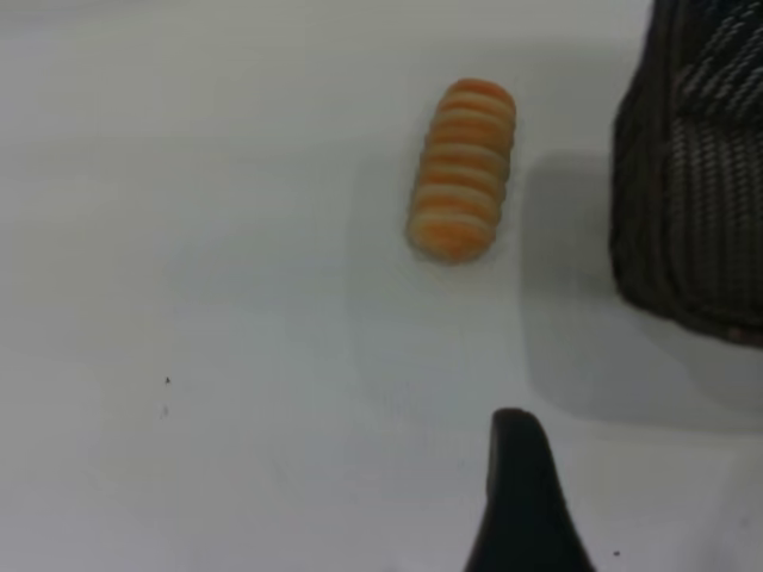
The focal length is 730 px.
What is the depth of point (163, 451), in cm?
45.4
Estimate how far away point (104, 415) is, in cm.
46.0
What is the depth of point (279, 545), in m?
0.437
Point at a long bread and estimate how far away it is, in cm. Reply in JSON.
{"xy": [461, 169], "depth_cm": 51.3}
